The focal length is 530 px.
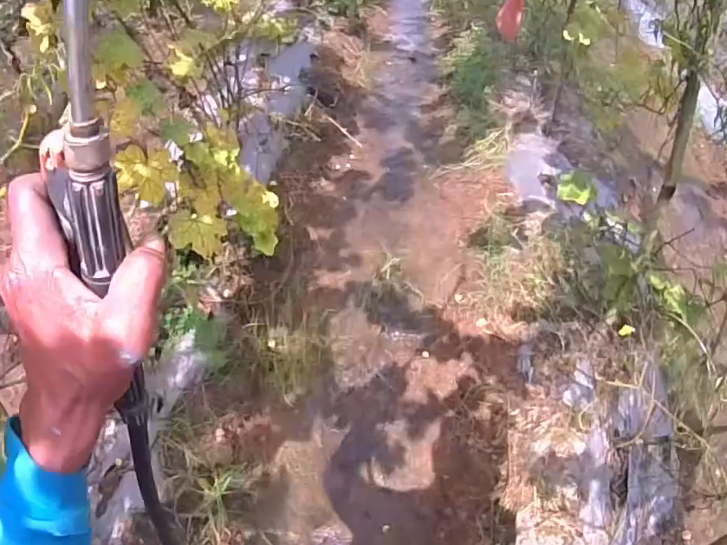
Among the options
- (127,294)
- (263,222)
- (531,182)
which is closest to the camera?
(127,294)

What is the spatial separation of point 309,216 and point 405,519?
44.68 inches

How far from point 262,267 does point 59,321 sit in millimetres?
1420

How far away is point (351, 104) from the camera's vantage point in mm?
2590

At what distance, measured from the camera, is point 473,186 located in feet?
6.694

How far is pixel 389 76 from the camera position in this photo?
2868 mm

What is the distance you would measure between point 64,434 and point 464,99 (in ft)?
8.051

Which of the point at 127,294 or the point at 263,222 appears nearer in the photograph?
the point at 127,294

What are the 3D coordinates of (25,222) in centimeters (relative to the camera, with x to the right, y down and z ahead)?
(-16.2, -2.8, 22.0)

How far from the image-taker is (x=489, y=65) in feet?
7.912

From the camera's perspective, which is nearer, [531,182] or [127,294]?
[127,294]

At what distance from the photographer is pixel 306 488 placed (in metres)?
1.348

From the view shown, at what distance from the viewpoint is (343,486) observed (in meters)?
1.352

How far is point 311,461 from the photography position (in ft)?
4.618

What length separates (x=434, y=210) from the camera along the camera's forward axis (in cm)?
205.6

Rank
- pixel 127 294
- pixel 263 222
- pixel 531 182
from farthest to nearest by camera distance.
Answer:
1. pixel 531 182
2. pixel 263 222
3. pixel 127 294

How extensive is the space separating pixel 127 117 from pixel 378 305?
103.4 centimetres

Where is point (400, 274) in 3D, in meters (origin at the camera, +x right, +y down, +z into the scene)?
(0.125, 0.006, 1.799)

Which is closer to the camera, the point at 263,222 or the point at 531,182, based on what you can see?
the point at 263,222

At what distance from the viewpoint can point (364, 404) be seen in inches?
59.44

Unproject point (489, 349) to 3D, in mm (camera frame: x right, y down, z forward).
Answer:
(380, 220, 1546)

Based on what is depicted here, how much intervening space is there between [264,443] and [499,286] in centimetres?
85.9

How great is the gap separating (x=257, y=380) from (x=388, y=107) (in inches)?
67.16
